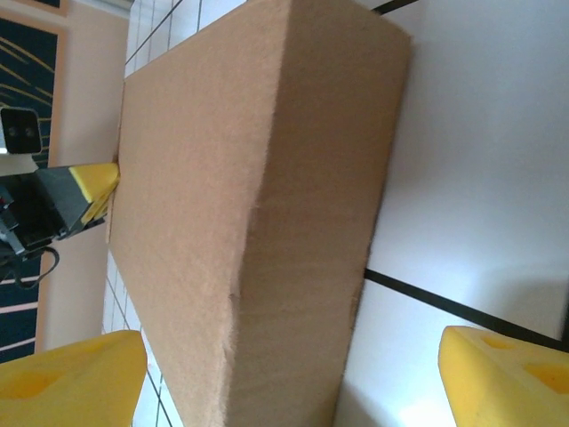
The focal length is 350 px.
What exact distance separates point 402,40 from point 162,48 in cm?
37.8

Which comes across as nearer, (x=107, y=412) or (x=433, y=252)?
(x=107, y=412)

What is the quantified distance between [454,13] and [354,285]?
0.311 ft

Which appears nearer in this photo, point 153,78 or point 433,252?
point 433,252

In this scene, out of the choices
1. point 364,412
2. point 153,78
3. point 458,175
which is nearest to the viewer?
point 458,175

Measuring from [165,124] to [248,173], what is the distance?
109 mm

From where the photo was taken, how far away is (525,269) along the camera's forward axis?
0.088 m

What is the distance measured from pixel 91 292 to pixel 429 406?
0.756 meters

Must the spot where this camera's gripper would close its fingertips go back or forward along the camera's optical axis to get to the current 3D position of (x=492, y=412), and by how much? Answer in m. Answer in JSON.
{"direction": "back", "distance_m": 0.023}

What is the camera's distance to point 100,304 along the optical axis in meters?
0.726

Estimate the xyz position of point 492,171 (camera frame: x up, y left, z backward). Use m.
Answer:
(0.013, -0.058, -0.096)

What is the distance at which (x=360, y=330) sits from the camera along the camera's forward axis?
13.3cm

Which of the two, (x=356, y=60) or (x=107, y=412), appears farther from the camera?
(x=356, y=60)

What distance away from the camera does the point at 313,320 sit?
121mm

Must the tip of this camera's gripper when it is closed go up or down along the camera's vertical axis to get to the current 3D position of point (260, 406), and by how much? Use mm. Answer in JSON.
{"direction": "down", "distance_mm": 29}

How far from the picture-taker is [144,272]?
211 mm

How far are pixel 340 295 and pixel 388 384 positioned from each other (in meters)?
0.034

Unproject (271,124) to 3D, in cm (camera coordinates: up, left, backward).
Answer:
(2.5, 0.3, -9.5)

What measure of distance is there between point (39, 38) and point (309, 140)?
74.0 centimetres

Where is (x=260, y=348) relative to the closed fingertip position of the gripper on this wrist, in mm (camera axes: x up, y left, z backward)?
(-7, 9, -18)

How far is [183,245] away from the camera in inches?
5.92

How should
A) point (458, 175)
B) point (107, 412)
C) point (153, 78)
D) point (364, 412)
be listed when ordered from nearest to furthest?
point (107, 412) < point (458, 175) < point (364, 412) < point (153, 78)

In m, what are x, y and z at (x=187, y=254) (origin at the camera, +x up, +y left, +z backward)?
(-0.016, 0.040, -0.145)

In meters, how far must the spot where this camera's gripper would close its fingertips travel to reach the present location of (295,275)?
0.025

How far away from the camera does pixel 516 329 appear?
9.0cm

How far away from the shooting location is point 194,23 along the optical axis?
1.050 feet

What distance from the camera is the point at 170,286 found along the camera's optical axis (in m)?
0.164
